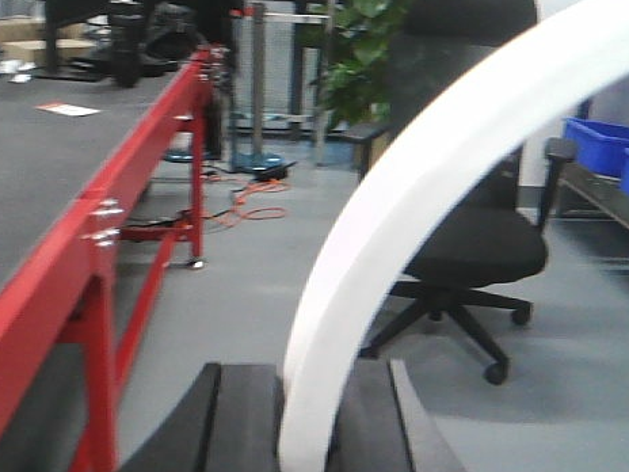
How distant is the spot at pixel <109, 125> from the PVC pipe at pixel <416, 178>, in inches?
Roughly 55.7 inches in a straight line.
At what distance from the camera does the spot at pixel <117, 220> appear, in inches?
Depth: 41.9 inches.
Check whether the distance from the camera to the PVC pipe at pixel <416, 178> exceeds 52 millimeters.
Yes.
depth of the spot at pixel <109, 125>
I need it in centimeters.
The camera is 140.4 centimeters from the spot at pixel <109, 125>.
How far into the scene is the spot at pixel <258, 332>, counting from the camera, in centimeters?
Estimated at 214.9 centimeters.
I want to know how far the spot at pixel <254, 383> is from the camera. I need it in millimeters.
Approximately 97 millimeters.
